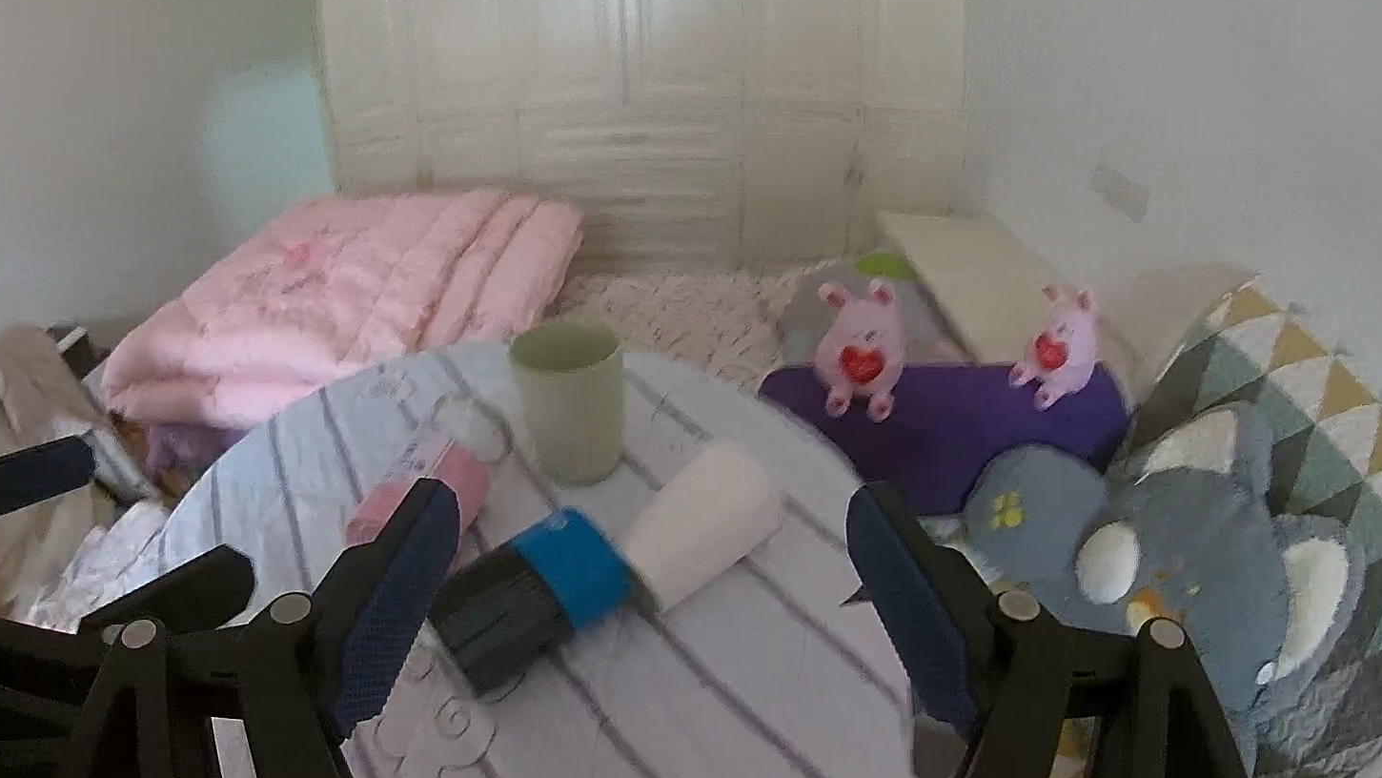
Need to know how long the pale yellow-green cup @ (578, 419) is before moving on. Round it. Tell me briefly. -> Roughly 5 inches.
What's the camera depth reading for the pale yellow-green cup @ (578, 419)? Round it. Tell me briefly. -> I'd estimate 15 inches.
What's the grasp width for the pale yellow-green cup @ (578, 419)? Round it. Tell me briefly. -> Around 3 inches, I'd say.
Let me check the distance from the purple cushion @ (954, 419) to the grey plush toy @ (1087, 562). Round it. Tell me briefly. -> I'd say 10 inches.
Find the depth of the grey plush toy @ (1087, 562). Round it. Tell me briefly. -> Somewhere near 20 inches.
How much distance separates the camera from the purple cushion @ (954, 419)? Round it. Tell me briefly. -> That's 27 inches.
